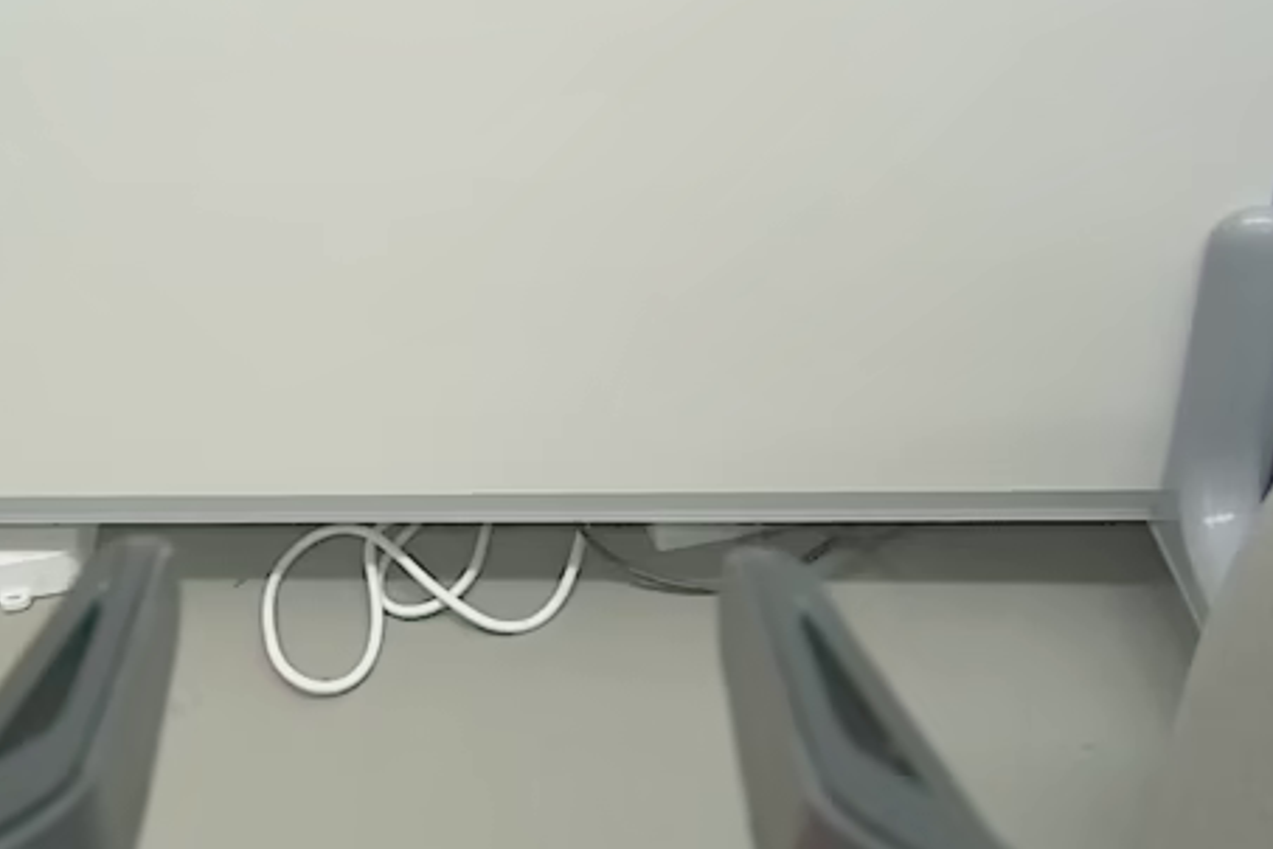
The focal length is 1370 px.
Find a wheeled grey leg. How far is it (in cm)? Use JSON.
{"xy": [1240, 350], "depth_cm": 68.1}
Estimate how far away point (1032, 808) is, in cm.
67.9
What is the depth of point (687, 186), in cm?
67.9
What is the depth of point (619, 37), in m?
0.640
